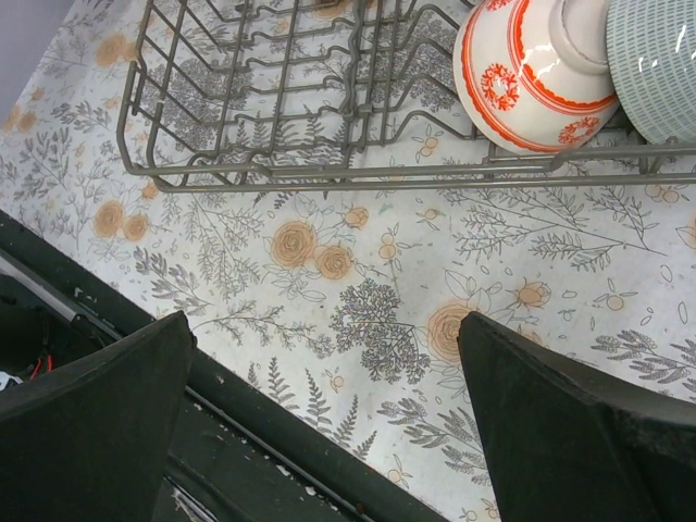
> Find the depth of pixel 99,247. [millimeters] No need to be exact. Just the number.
459
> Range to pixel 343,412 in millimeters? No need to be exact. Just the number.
334
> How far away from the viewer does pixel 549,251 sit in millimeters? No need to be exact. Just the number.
316
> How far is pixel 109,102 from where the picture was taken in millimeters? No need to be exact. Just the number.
513
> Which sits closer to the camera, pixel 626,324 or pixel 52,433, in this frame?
pixel 52,433
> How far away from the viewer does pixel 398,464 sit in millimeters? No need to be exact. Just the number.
312
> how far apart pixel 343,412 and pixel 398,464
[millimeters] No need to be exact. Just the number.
51
